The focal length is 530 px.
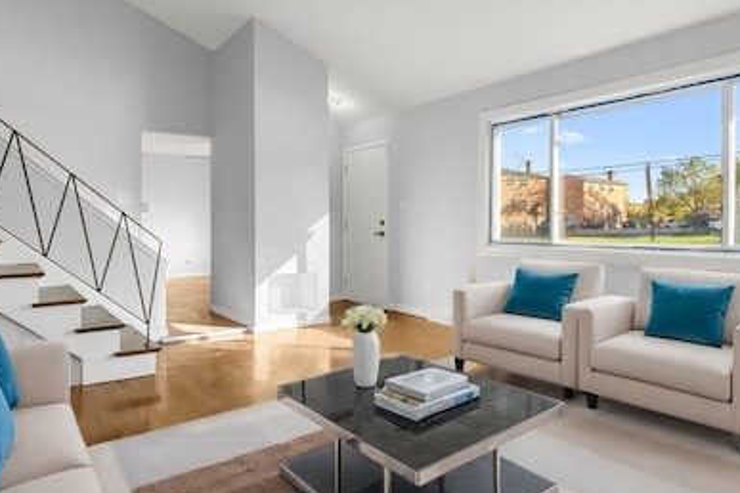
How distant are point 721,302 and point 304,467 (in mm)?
2526

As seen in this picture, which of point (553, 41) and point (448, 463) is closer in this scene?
point (448, 463)

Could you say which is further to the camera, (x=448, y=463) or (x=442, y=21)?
(x=442, y=21)

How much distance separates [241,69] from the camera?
556 centimetres

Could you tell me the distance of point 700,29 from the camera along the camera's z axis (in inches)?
146

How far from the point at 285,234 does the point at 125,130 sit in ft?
7.01

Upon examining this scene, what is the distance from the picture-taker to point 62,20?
541 centimetres

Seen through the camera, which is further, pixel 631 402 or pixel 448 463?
pixel 631 402

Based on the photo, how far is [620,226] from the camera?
446 cm

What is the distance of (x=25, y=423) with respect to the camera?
2.02 meters

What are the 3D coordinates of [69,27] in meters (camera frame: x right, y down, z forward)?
(-3.14, -2.29, 5.46)

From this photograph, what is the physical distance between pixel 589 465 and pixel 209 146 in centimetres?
596

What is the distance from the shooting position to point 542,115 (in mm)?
4979

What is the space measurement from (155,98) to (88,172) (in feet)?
3.70

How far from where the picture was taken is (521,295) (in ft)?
13.1

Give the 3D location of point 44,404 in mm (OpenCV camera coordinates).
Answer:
(-1401, 680, 2273)

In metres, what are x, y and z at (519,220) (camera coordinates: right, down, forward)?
(1.50, -0.26, 5.28)

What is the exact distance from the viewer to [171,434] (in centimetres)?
292

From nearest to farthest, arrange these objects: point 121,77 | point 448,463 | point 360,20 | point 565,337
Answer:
point 448,463
point 565,337
point 360,20
point 121,77

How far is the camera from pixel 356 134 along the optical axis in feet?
23.3

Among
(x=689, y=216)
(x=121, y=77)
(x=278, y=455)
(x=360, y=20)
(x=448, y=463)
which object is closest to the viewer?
(x=448, y=463)

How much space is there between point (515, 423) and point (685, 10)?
320cm

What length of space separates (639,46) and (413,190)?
2.80 m
